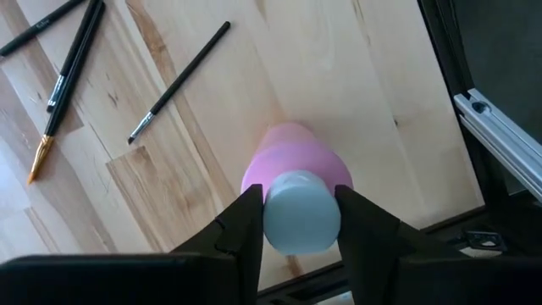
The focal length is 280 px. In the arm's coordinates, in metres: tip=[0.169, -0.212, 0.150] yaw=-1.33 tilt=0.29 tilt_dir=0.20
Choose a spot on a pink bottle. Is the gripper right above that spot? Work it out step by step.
Pink bottle: at (295, 174)
Going straight down, the gripper lands at: (298, 202)
Offset right in the picture ≈ -0.001 m
Offset up in the picture ≈ 0.013 m
Picture right, in the arm's axes = (cos(yaw), sin(yaw)) = (cos(-1.33), sin(-1.33)) = (0.238, -0.971)
Picture up, in the arm's axes = (-sin(yaw), cos(yaw)) = (0.971, 0.238)
Move = offset right * picture right + offset up * picture up = -0.001 * (0.238, -0.971) + 0.013 * (0.971, 0.238) = (0.012, 0.004) m
New position = tip + move = (0.169, -0.212) + (0.012, 0.004) = (0.181, -0.208) m
Distance to move = sqrt(0.012^2 + 0.004^2) = 0.013 m
Lined up (within 0.02 m)? 0.013 < 0.02, so yes
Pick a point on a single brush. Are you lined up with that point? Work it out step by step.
Single brush: at (178, 82)
Going straight down, the gripper lands at: (298, 202)
Offset right in the picture ≈ -0.093 m
Offset up in the picture ≈ 0.076 m
Picture right, in the arm's axes = (cos(yaw), sin(yaw)) = (cos(-1.33), sin(-1.33)) = (0.238, -0.971)
Picture up, in the arm's axes = (-sin(yaw), cos(yaw)) = (0.971, 0.238)
Move = offset right * picture right + offset up * picture up = -0.093 * (0.238, -0.971) + 0.076 * (0.971, 0.238) = (0.052, 0.108) m
New position = tip + move = (0.169, -0.212) + (0.052, 0.108) = (0.221, -0.104) m
Distance to move = sqrt(0.052^2 + 0.108^2) = 0.120 m
Lined up (within 0.02 m)? 0.120 >= 0.02, so no
